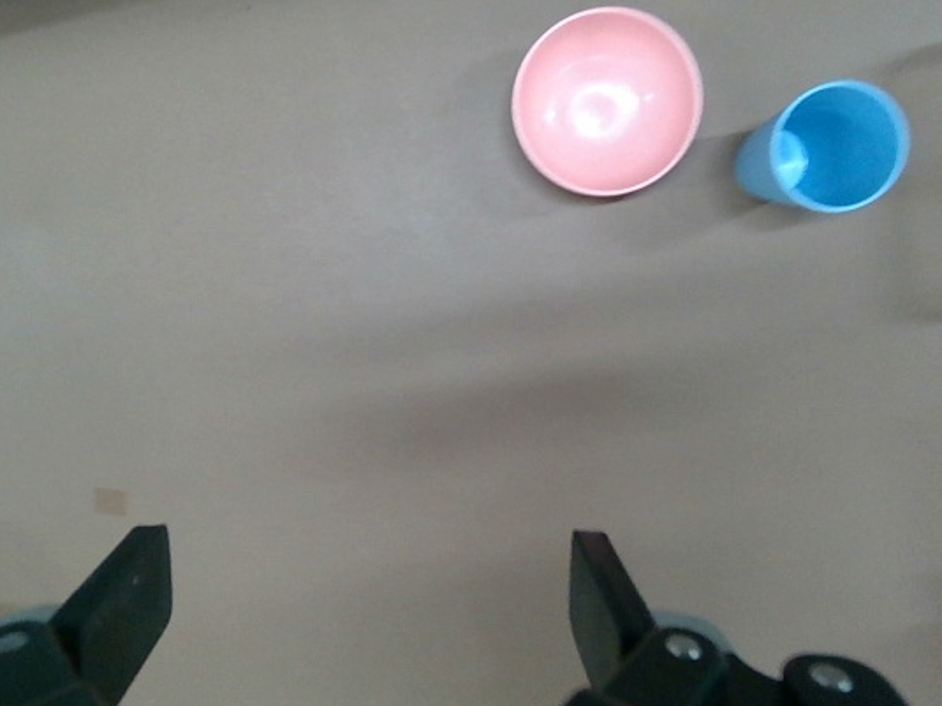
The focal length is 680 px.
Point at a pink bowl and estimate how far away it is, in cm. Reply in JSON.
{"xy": [606, 99], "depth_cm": 53.9}
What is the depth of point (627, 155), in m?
0.535
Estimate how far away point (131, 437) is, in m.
0.608
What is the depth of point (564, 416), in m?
0.575
